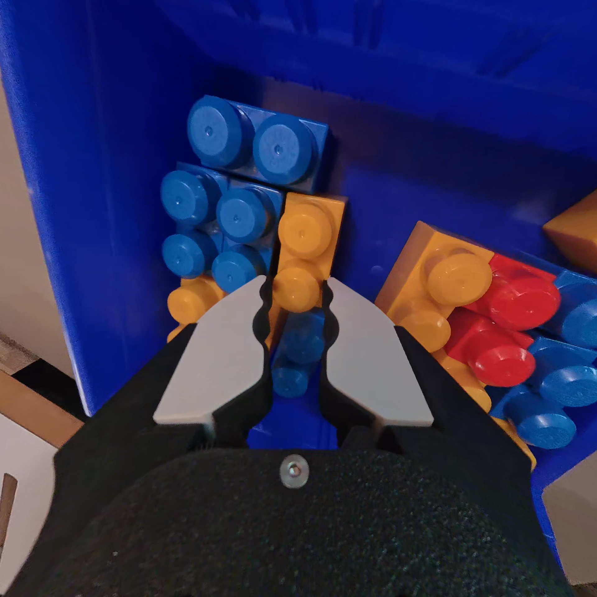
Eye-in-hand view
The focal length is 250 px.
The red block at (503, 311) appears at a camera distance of 117mm.
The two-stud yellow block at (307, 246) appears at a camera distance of 123mm.
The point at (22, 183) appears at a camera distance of 211mm.
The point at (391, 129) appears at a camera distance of 142mm.
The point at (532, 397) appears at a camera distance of 146mm.
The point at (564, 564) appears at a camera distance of 271mm.
